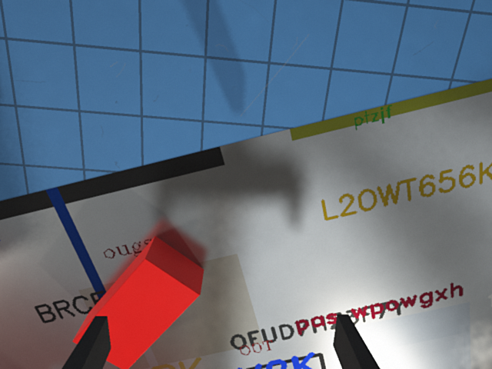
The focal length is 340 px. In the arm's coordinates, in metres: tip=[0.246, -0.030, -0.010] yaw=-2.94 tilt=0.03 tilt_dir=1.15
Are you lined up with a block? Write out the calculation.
Block: pixel (146, 300)
Where the gripper would land: (227, 258)
Error right in the picture ≈ -0.044 m
Error up in the picture ≈ -0.012 m
Picture right, in the arm's axes = (cos(yaw), sin(yaw)) = (cos(-2.94), sin(-2.94)) = (-0.980, -0.200)
Picture up, in the arm's axes = (-sin(yaw), cos(yaw)) = (0.200, -0.980)
Move = error right × picture right + error up × picture up = -0.044 × (-0.980, -0.200) + (-0.012) × (0.200, -0.980) = (0.041, 0.021) m
Target = tip + move = (0.246, -0.030) + (0.041, 0.021) = (0.287, -0.009) m
Distance to move = √(0.041² + 0.021²) = 0.046 m
Lined up (within 0.02 m)? 0.046 ≥ 0.02, so no
